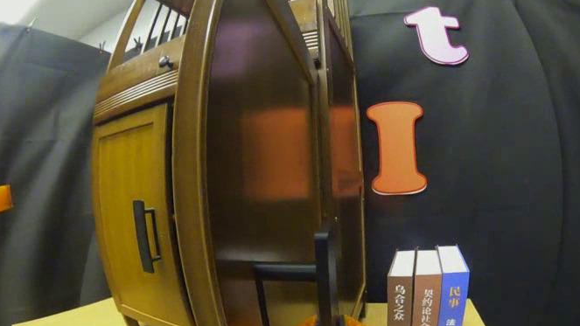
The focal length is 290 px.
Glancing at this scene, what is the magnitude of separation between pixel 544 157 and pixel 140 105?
42.23 inches

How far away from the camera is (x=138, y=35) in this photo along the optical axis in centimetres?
148.4

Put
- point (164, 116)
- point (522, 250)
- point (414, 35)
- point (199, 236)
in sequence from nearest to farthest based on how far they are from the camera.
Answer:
point (199, 236)
point (164, 116)
point (522, 250)
point (414, 35)

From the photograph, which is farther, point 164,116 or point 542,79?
point 542,79

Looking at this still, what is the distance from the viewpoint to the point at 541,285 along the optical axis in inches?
20.45

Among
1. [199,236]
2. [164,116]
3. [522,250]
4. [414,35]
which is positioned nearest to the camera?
[199,236]

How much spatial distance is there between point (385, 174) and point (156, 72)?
667 millimetres

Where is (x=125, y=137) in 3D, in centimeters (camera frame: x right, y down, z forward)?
(-34.7, -6.8, 51.4)

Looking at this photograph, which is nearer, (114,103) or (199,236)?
(199,236)

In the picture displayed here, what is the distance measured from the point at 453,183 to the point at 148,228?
0.784 metres

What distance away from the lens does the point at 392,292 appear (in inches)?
13.56

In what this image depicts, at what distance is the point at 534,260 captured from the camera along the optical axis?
0.555 m

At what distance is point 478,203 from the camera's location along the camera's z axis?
0.669 m

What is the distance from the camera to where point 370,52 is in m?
0.836

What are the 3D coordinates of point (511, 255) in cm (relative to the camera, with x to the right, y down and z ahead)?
(65.9, 30.3, 59.8)

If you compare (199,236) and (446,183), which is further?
(446,183)

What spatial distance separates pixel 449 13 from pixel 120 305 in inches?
57.16

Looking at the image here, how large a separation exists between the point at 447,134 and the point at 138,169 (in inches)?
31.63

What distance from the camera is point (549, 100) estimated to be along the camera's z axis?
0.587 meters

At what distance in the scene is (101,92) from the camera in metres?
0.567

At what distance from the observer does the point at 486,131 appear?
2.232 ft

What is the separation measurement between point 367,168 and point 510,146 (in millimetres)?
459

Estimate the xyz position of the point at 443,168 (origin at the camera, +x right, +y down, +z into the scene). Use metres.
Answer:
(0.442, 0.010, 0.724)
